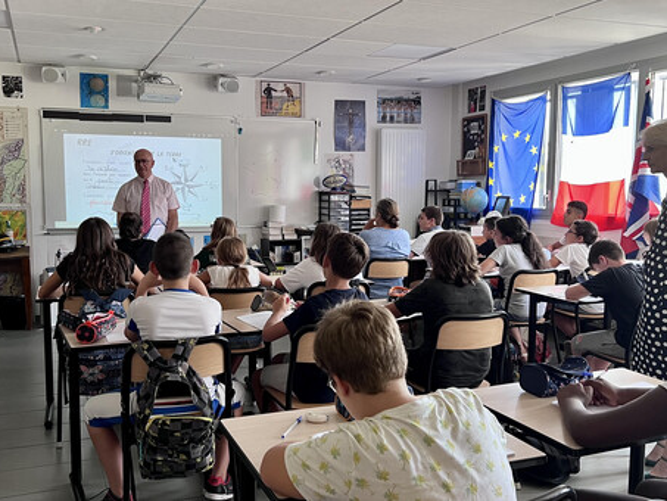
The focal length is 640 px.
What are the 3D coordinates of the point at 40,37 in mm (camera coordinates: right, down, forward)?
(-2504, -1819, 5348)

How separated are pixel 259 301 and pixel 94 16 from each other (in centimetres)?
274

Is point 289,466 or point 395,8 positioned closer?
point 289,466

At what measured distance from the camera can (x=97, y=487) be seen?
296 centimetres

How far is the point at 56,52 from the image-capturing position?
19.6ft

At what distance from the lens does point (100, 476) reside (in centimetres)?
307

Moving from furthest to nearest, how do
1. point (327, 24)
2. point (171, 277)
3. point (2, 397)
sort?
point (327, 24) → point (2, 397) → point (171, 277)

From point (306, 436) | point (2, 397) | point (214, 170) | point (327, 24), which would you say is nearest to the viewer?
point (306, 436)

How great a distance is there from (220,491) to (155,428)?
2.31 feet

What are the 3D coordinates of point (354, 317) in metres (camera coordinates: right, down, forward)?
(0.04, 0.14, 1.36)

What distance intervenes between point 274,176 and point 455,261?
5.10 metres

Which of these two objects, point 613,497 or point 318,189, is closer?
point 613,497

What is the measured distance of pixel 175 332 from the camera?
2.50 metres

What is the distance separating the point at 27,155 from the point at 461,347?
18.3ft

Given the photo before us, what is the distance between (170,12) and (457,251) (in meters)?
2.95

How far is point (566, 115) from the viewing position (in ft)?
22.7

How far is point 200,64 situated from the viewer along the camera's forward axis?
21.9 feet

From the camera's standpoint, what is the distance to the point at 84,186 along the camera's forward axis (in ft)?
22.8

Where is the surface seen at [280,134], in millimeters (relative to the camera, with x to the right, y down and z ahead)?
(-649, -1411, 7771)

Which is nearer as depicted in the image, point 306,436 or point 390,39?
point 306,436

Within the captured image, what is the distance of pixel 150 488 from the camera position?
297cm

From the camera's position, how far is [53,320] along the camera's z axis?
6.12m

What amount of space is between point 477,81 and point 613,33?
105 inches
